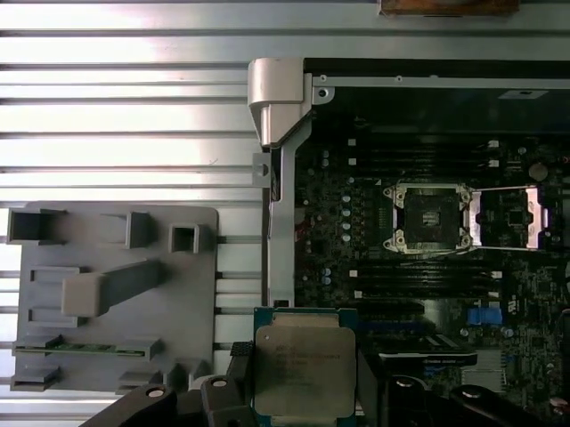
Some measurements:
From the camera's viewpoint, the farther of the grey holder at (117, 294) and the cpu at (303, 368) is the grey holder.
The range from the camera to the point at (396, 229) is 37 centimeters.
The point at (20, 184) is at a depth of 40 centimeters.
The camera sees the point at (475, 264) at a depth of 37 centimeters.
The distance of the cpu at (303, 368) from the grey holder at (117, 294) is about 20 centimeters.
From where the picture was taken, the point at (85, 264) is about 39 centimeters away.
